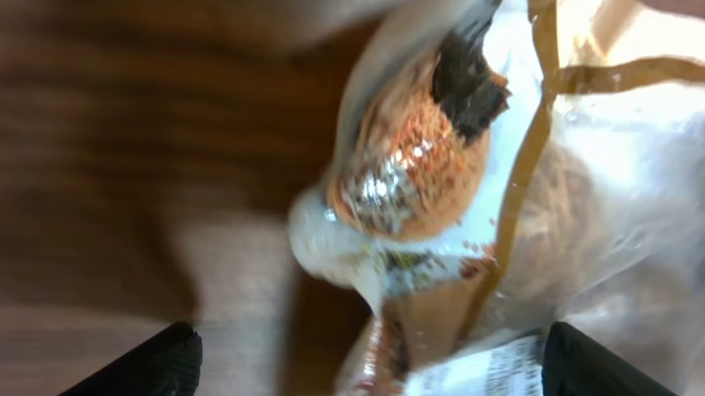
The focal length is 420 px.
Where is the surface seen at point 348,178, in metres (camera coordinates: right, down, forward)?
(-0.001, -0.004, 0.080)

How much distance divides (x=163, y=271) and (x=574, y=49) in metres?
0.10

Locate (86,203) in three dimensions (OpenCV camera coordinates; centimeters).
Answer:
(-5.7, 0.1, 9.0)

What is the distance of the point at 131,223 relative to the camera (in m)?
0.09

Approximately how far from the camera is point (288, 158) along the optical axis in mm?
95

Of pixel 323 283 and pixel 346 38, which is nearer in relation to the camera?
pixel 346 38

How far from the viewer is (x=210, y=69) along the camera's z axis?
0.279ft

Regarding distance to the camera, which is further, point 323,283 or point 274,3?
point 323,283

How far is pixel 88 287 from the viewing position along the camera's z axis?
0.319 ft

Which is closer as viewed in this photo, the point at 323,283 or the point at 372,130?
the point at 372,130

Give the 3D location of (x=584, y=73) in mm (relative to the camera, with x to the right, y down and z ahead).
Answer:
(51, -27, 88)

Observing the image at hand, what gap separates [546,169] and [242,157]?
0.07 meters

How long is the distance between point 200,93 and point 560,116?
77 mm

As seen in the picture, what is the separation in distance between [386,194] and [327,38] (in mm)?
36

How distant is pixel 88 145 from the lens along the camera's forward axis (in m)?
0.09

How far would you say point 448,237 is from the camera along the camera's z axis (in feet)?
0.28

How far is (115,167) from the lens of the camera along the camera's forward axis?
0.291 feet

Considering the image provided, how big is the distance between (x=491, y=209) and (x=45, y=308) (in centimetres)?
10.3

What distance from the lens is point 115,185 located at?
0.295 ft

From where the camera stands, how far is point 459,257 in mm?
87

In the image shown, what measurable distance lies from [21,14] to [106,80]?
0.65 inches
